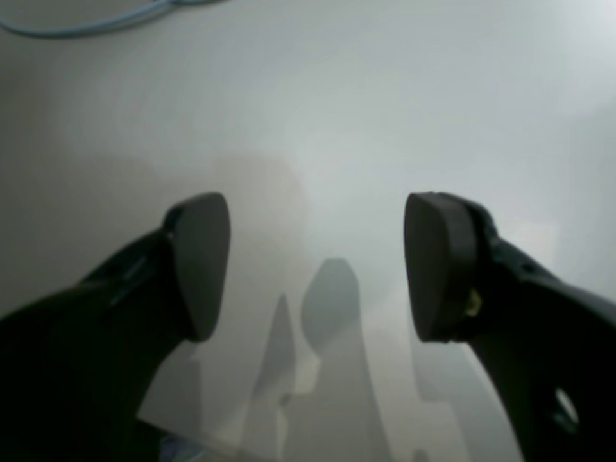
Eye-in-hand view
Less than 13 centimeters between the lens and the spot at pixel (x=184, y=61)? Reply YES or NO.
NO
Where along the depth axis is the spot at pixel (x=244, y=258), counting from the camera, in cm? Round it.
18 centimeters
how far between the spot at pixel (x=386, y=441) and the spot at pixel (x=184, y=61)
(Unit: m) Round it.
0.24 meters
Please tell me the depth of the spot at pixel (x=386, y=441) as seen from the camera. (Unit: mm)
146 millimeters
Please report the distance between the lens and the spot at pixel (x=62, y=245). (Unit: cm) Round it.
20 centimeters
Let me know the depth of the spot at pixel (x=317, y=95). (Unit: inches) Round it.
8 inches
